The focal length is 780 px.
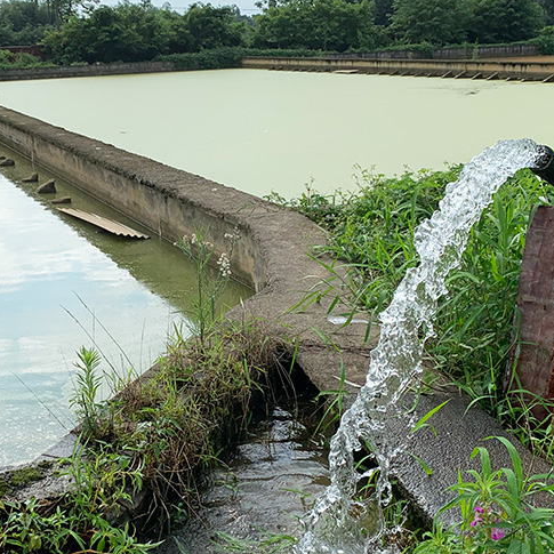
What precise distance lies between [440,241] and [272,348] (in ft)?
2.34

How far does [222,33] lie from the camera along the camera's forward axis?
103ft

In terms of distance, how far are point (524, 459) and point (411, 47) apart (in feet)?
89.2

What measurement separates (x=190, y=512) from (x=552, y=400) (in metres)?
1.06

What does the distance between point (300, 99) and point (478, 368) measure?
11652mm

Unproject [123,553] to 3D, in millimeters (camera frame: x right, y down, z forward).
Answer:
(-367, 664, 1816)

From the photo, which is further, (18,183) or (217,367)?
(18,183)

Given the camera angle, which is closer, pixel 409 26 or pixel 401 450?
pixel 401 450

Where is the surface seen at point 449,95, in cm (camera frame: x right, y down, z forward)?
(284, -299, 1353)

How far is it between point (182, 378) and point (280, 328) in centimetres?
59

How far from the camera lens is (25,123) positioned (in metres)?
9.44

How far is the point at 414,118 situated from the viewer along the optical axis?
10.1 meters

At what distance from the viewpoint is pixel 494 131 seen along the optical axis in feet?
28.0

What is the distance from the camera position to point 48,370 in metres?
3.28

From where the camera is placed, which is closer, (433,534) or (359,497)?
(433,534)

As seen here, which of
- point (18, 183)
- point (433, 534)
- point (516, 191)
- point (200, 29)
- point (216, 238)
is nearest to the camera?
point (433, 534)

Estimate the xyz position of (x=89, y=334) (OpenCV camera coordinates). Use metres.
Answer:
(-0.91, 0.28, 3.72)

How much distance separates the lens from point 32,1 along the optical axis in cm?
5025

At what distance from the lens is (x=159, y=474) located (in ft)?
6.86

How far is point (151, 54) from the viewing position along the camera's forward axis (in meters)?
30.1

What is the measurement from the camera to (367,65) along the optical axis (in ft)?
72.8

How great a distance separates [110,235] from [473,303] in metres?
3.69

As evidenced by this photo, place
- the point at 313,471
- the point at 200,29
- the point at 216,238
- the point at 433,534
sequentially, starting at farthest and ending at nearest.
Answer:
the point at 200,29 → the point at 216,238 → the point at 313,471 → the point at 433,534
